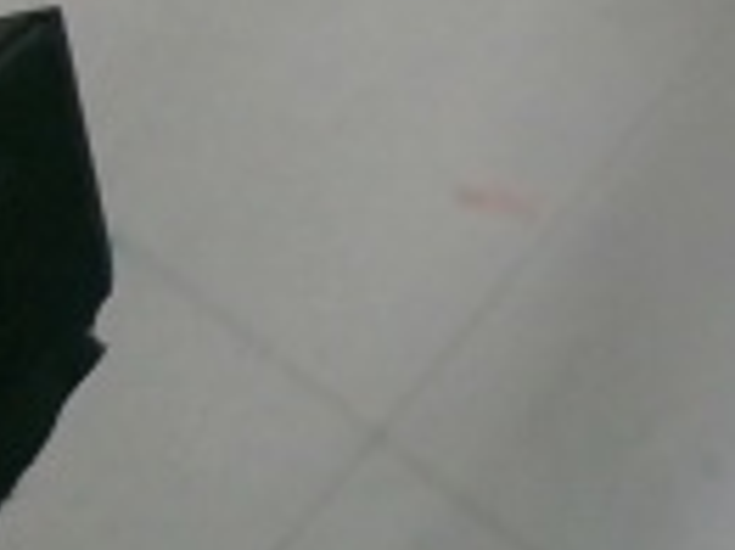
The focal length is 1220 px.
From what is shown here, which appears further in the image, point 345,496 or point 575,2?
point 575,2

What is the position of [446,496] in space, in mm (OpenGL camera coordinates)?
(12, -30, -173)

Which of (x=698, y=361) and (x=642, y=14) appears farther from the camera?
(x=642, y=14)

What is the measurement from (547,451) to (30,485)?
0.069 metres

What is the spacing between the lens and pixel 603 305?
7.27 inches

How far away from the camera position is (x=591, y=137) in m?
0.198

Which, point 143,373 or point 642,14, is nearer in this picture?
point 143,373

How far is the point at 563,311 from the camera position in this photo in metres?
0.184

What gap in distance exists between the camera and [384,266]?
0.622ft

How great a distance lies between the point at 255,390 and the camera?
182 millimetres

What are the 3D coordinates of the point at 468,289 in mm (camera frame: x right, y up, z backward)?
(16, -2, -187)

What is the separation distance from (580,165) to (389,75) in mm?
35

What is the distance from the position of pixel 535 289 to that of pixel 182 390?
0.173ft

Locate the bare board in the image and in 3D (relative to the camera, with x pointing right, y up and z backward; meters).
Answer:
(569, 58), at (0.035, 0.037, -0.205)

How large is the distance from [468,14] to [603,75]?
1.03 inches

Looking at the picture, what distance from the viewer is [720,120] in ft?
0.652

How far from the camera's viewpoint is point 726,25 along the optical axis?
0.207 meters

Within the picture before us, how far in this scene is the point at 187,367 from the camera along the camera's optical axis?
18.4cm
